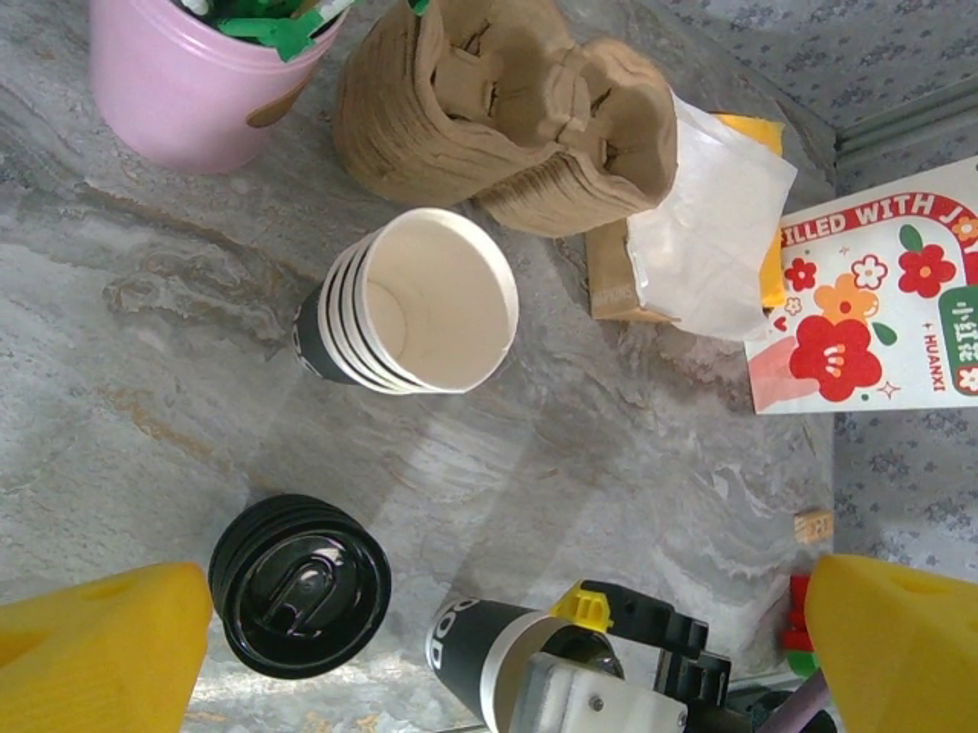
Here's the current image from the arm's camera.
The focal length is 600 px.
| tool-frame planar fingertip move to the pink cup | 15.3 cm to the left, 6.7 cm up. |
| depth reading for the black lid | 33.6 cm. |
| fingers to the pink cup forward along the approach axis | 24.9 cm. |
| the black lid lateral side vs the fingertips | Left. |
